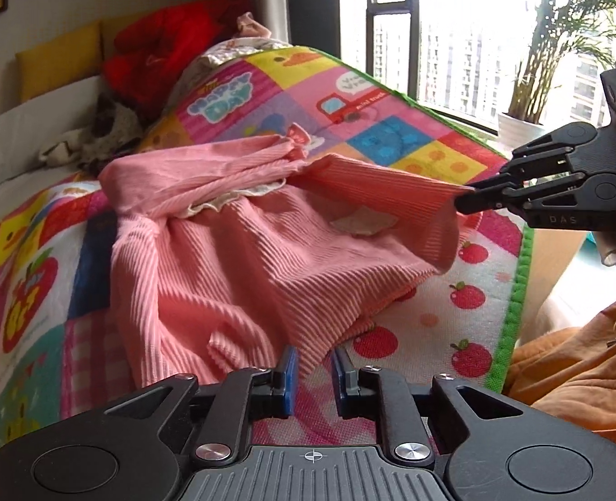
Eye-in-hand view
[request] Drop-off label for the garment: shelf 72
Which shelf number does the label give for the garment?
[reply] Shelf 72
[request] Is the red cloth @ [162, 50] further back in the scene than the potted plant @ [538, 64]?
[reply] no
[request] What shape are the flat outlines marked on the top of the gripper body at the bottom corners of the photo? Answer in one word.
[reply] Round
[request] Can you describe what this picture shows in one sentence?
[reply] A pink striped garment lies on a colourful padded mat, with black grippers around it and a plant by a bright window behind.
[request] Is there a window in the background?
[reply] Yes, there is.
